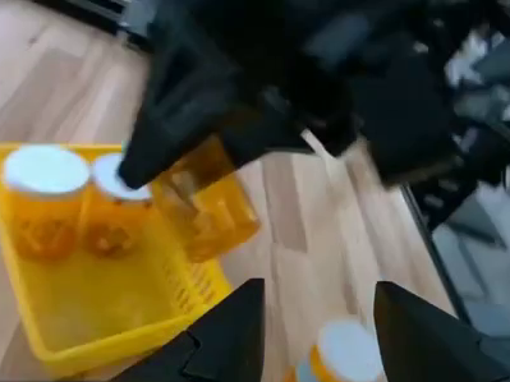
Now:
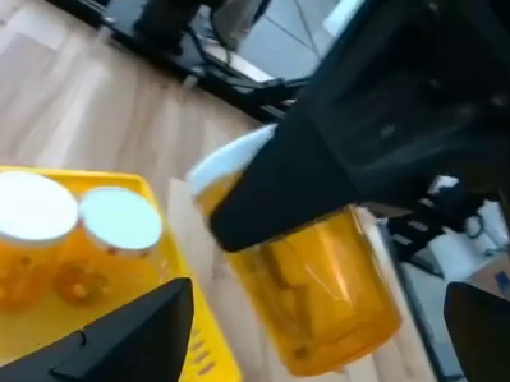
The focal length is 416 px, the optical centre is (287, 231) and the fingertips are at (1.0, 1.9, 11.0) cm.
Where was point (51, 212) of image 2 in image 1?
[66, 172]
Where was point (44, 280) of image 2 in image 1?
[74, 237]
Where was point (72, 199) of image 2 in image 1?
[84, 163]
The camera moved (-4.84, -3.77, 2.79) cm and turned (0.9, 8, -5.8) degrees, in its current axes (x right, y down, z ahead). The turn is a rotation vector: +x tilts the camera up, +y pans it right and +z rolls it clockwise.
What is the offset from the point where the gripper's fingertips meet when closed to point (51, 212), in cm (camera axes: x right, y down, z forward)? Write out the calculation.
Same point in image 1: (66, 172)
Lens distortion: small
Corrected for the turn = (66, 172) rotated by (-0.9, -8, 5.8) degrees = (-6, 147)
Disparity in y = 147 - 212 = -65 px
Pixels from centre = 147 - 231 = -84 px
Depth = (focal length · move down - pixels from centre · move ahead) / disparity = (416 · (-3.77) - (-84) · 2.79) / (-65) = (-1568.32 - (-234.36)) / (-65) = -1333.96 / (-65) = 20.5 cm
Right of the camera = (x - centre x) · depth / focal length = (51 - 287) · 20.5 / 416 = -11.6 cm
Down from the camera = (y - centre y) · depth / focal length = (212 - 231) · 20.5 / 416 = -0.9 cm
Offset = (right, down, depth) - fingertips = (-11.6, -0.9, 20.5) - (1.0, 1.9, 11.0) = (-12.6, -2.8, 9.5) cm
Between the fingers? no
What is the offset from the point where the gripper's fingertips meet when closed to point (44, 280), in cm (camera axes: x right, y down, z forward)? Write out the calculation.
Same point in image 1: (74, 237)
Lens distortion: small
Corrected for the turn = (74, 237) rotated by (-0.9, -8, 5.8) degrees = (-5, 218)
Disparity in y = 218 - 280 = -62 px
Pixels from centre = 218 - 231 = -13 px
Depth = (focal length · move down - pixels from centre · move ahead) / disparity = (416 · (-3.77) - (-13) · 2.79) / (-62) = (-1568.32 - (-36.27)) / (-62) = -1532.05 / (-62) = 24.7 cm
Right of the camera ≈ -14.6 cm
Down from the camera ≈ 3.0 cm
Offset = (right, down, depth) - fingertips = (-14.6, 3.0, 24.7) - (1.0, 1.9, 11.0) = (-15.6, 1.1, 13.7) cm
Between the fingers? no
